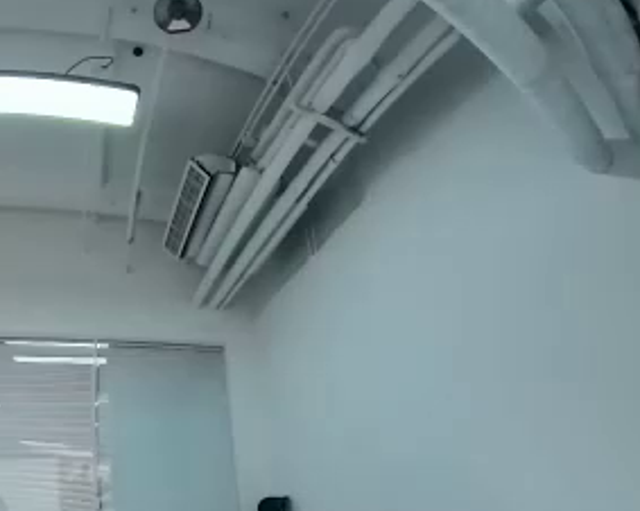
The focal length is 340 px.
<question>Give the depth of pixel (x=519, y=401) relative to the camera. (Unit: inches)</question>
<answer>43.1 inches</answer>
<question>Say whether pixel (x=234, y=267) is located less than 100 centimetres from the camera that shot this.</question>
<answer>no</answer>
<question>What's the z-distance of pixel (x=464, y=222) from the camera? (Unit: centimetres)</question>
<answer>153.0 centimetres</answer>
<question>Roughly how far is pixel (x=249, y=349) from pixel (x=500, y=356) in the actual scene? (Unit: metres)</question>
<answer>2.301 metres</answer>
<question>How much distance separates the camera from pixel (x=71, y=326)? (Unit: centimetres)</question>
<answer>229.8 centimetres</answer>
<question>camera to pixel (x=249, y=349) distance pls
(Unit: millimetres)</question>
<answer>3017 millimetres</answer>
